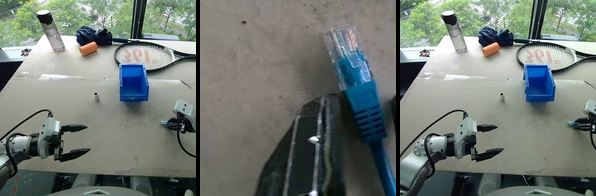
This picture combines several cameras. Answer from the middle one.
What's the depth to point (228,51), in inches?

4.5in

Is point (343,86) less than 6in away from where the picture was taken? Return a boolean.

true

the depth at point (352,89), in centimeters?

9.4cm

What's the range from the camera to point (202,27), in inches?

4.6in

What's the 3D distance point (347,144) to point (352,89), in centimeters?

2.2cm

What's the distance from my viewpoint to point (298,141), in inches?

2.8in

